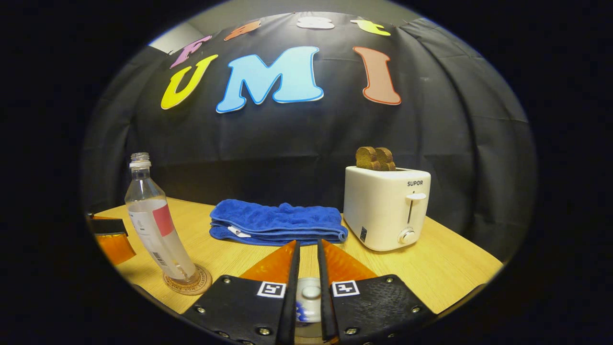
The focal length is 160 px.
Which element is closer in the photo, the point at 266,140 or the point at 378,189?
the point at 378,189

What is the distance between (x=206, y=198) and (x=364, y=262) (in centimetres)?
53.4

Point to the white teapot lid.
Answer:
[310,295]

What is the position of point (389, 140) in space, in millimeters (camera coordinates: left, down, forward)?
(-264, -131, 428)

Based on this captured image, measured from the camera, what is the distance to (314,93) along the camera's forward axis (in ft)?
1.31

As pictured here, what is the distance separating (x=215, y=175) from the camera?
0.44m

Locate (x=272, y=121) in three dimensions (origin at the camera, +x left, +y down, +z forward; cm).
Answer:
(10.3, -18.4, 41.4)

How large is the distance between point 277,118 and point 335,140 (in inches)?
7.43

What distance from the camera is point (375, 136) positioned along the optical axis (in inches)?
16.81

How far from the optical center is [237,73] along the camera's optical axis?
394mm

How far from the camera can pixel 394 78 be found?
1.309 ft

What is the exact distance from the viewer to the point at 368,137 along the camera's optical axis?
428mm

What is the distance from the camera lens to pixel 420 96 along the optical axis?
391mm

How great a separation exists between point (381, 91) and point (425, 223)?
1.613 feet

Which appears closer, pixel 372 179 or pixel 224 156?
pixel 372 179

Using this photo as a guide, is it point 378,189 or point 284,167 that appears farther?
point 284,167

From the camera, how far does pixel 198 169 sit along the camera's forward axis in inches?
17.37

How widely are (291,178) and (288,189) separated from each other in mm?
40
